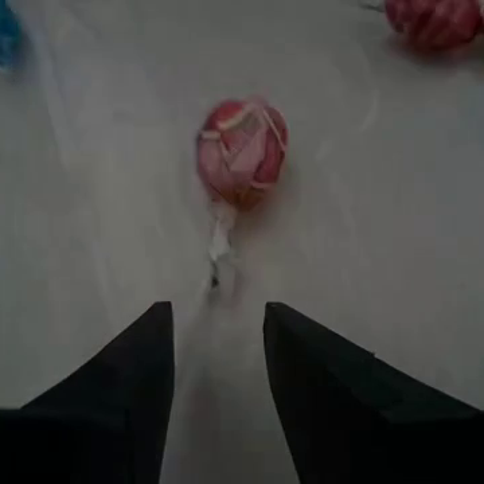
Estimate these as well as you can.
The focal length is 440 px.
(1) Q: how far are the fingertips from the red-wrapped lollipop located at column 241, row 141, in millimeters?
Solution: Something like 49 mm.
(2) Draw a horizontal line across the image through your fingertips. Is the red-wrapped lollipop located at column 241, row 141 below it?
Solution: No.
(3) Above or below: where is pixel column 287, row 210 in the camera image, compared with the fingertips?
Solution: Pixel column 287, row 210 appears above the fingertips in the camera image.
